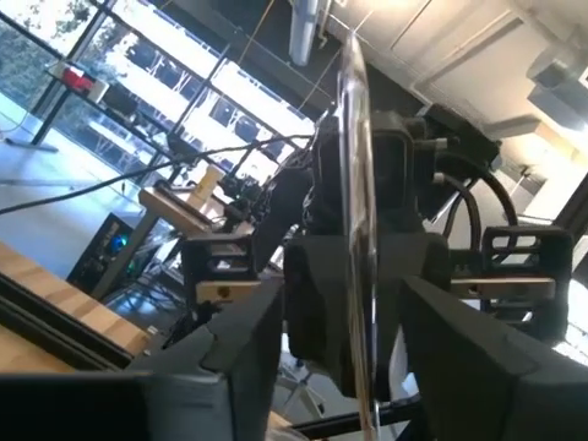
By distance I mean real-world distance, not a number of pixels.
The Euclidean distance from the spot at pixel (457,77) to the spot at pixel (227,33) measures 8.0 feet.
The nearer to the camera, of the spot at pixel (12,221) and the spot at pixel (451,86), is the spot at pixel (12,221).
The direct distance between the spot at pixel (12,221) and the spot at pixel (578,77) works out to 12.0 feet.
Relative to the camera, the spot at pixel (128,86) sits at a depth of 13.9 feet.
